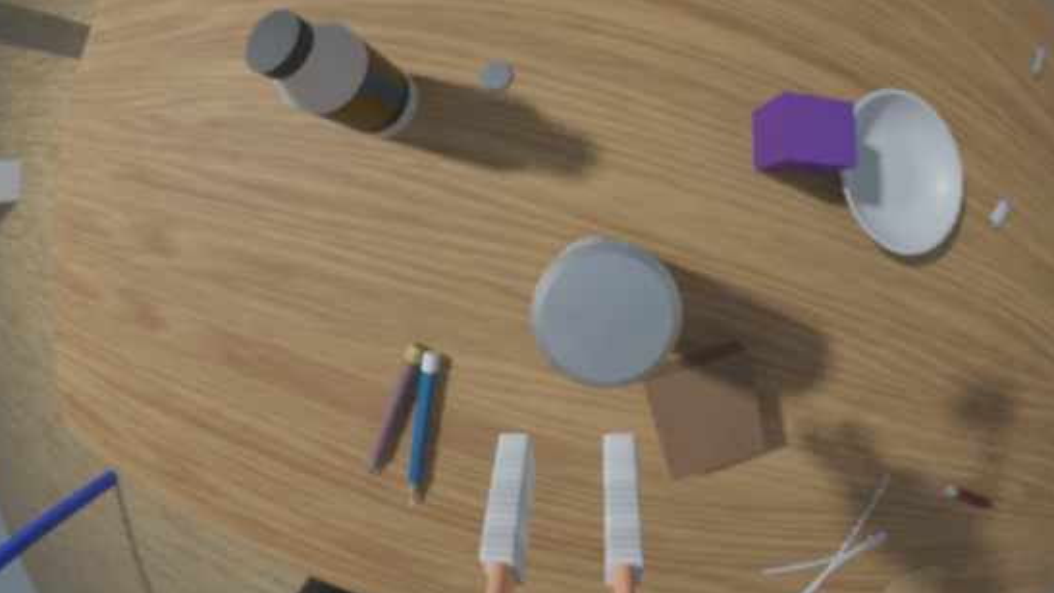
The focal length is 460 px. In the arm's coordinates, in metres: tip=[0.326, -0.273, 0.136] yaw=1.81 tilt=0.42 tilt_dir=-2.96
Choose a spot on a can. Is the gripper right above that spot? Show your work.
Can: pixel (606, 314)
Where the gripper would land: (577, 329)
Offset right in the image ≈ 0.012 m
Offset up in the image ≈ 0.034 m
Image right, in the arm's axes = (cos(yaw), sin(yaw)) = (cos(1.81), sin(1.81)) = (-0.237, 0.972)
Image up, in the arm's axes = (-sin(yaw), cos(yaw)) = (-0.972, -0.237)
Move = offset right × image right + offset up × image up = 0.012 × (-0.237, 0.972) + 0.034 × (-0.972, -0.237) = (-0.036, 0.004) m
New position = tip + move = (0.326, -0.273) + (-0.036, 0.004) = (0.290, -0.269) m
Distance to move = √((-0.036)² + 0.004²) = 0.036 m
Lined up (within 0.02 m)? 0.036 ≥ 0.02, so no
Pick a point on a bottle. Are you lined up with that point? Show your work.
Bottle: pixel (332, 74)
Where the gripper would land: (577, 329)
Offset right in the image ≈ -0.109 m
Offset up in the image ≈ 0.143 m
Image right, in the arm's axes = (cos(yaw), sin(yaw)) = (cos(1.81), sin(1.81)) = (-0.237, 0.972)
Image up, in the arm's axes = (-sin(yaw), cos(yaw)) = (-0.972, -0.237)
Move = offset right × image right + offset up × image up = -0.109 × (-0.237, 0.972) + 0.143 × (-0.972, -0.237) = (-0.113, -0.140) m
New position = tip + move = (0.326, -0.273) + (-0.113, -0.140) = (0.213, -0.413) m
Distance to move = √((-0.113)² + (-0.140)²) = 0.180 m
Lined up (within 0.02 m)? 0.180 ≥ 0.02, so no
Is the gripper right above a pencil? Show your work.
Pencil: pixel (422, 420)
Where the gripper would land: (577, 329)
Offset right in the image ≈ -0.106 m
Offset up in the image ≈ -0.060 m
Image right, in the arm's axes = (cos(yaw), sin(yaw)) = (cos(1.81), sin(1.81)) = (-0.237, 0.972)
Image up, in the arm's axes = (-sin(yaw), cos(yaw)) = (-0.972, -0.237)
Move = offset right × image right + offset up × image up = -0.106 × (-0.237, 0.972) + (-0.060) × (-0.972, -0.237) = (0.083, -0.089) m
New position = tip + move = (0.326, -0.273) + (0.083, -0.089) = (0.409, -0.362) m
Distance to move = √(0.083² + (-0.089)²) = 0.122 m
Lined up (within 0.02 m)? 0.122 ≥ 0.02, so no
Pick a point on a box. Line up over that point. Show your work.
Box: pixel (706, 409)
Where the gripper would land: (577, 329)
Offset right in the image ≈ 0.079 m
Offset up in the image ≈ -0.046 m
Image right, in the arm's axes = (cos(yaw), sin(yaw)) = (cos(1.81), sin(1.81)) = (-0.237, 0.972)
Image up, in the arm's axes = (-sin(yaw), cos(yaw)) = (-0.972, -0.237)
Move = offset right × image right + offset up × image up = 0.079 × (-0.237, 0.972) + (-0.046) × (-0.972, -0.237) = (0.026, 0.088) m
New position = tip + move = (0.326, -0.273) + (0.026, 0.088) = (0.352, -0.185) m
Distance to move = √(0.026² + 0.088²) = 0.092 m
Lined up before the move (within 0.02 m)? 0.092 ≥ 0.02, so no
